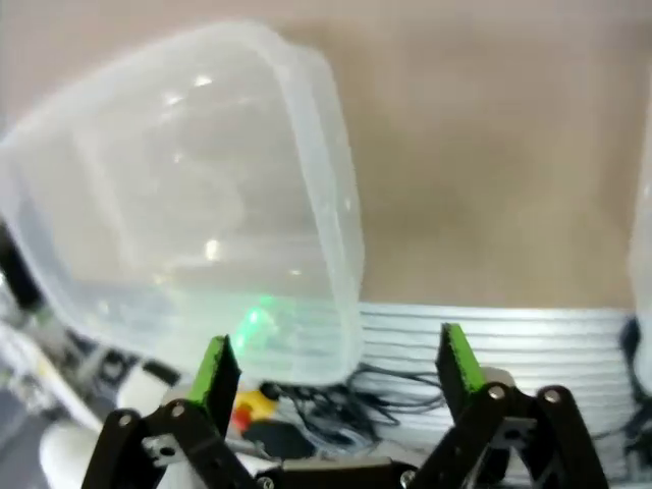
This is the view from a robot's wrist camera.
The tub seen at (x=184, y=195) — depth? 30.9 cm
